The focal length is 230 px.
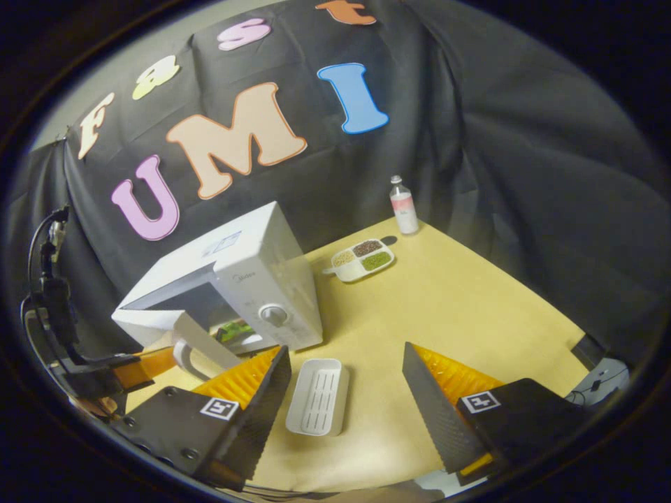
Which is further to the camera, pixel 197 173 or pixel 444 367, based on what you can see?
pixel 197 173

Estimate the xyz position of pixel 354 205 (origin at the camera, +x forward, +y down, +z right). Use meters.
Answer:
(0.709, -0.171, 0.059)

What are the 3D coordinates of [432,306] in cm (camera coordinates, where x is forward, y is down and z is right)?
(38.2, 11.7, 18.2)

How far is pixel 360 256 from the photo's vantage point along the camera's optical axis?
1.979 feet

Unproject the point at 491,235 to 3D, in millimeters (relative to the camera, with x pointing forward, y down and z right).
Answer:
(778, -84, 657)

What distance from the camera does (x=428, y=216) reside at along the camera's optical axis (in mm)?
778

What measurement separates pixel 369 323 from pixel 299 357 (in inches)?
6.16

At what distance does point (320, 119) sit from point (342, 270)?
500mm

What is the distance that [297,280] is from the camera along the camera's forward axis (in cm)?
40.6

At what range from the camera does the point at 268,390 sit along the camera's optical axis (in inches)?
3.54

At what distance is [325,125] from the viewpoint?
559mm

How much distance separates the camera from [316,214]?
698 millimetres

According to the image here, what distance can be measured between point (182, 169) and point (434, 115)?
85.6 cm

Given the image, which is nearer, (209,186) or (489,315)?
(489,315)

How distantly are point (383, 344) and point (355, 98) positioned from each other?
73.2 centimetres

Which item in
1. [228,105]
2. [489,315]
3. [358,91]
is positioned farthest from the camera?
[358,91]

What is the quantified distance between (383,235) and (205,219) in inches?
22.29

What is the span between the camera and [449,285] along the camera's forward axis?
40.8 cm

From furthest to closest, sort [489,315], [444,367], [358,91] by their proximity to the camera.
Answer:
[358,91], [489,315], [444,367]

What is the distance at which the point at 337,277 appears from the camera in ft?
1.878

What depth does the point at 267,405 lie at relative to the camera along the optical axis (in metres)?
0.083

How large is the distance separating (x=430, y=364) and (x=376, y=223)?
2.244ft

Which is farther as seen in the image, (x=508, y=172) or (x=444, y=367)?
(x=508, y=172)
